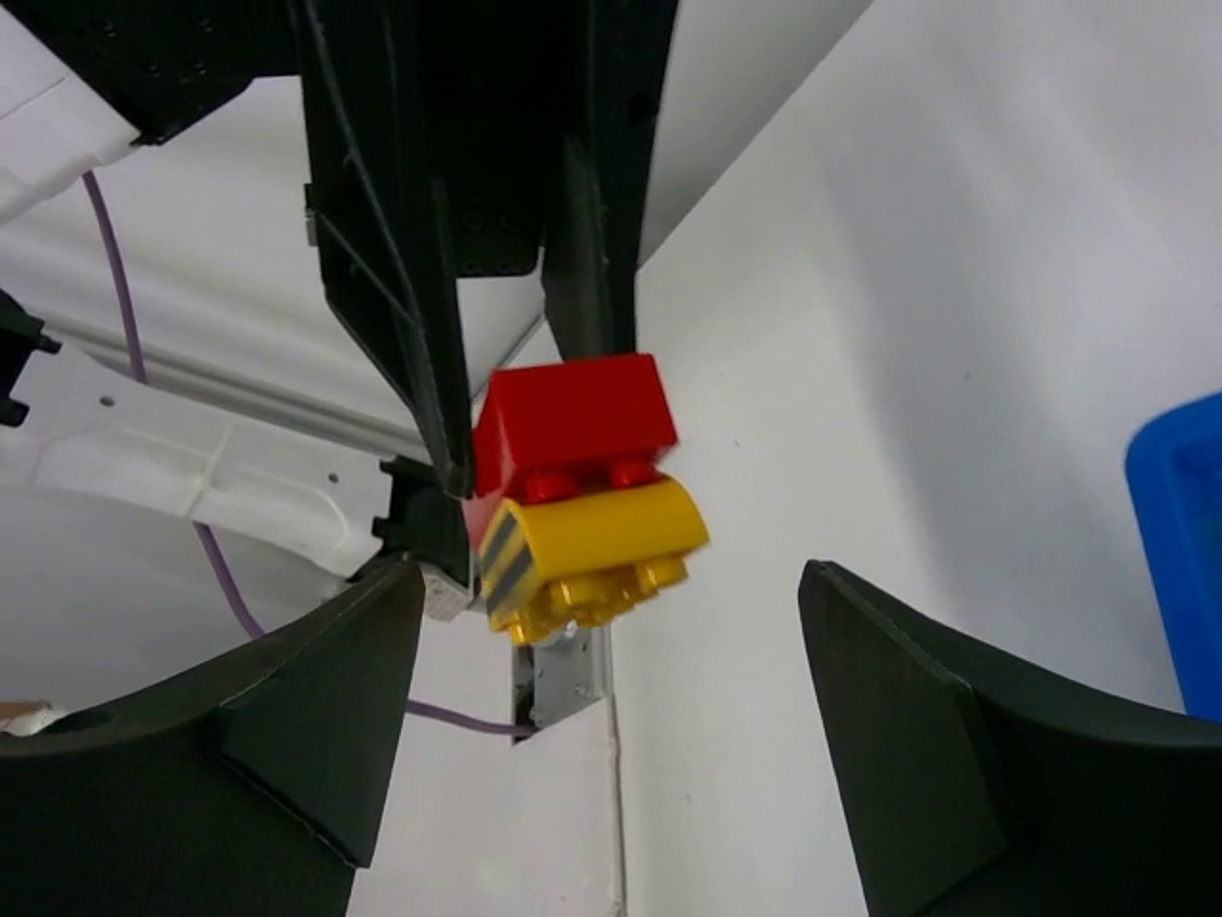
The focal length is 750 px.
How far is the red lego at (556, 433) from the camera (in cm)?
13.4
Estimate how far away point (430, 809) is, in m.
0.679
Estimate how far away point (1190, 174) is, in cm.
27.6
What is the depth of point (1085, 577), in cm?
26.7
